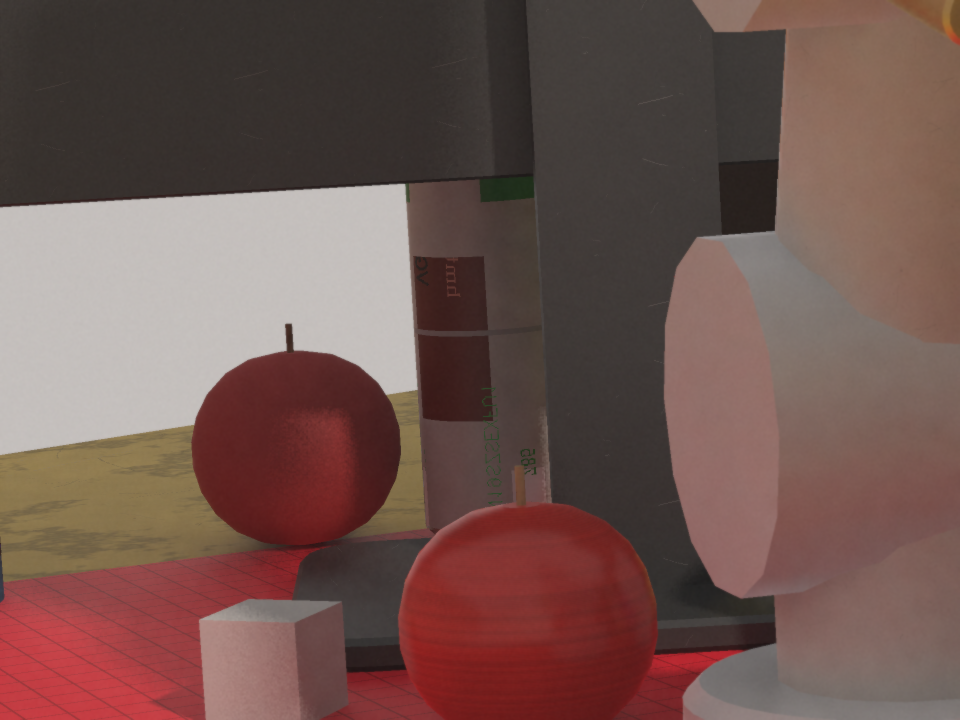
Prompt: Guess how far the point at x=865, y=227 is from the lens. (in inches)
Response: about 28.9 inches

Prompt: Guess how far the can seen at x=477, y=344 is from the lens. (in inches)
Response: about 46.6 inches

Prompt: Guess how far the cube seen at x=274, y=660 is from the lens. (in inches)
Response: about 36.4 inches

Prompt: Guess how far the point at x=747, y=391 is from the lens. (in inches)
Response: about 29.5 inches

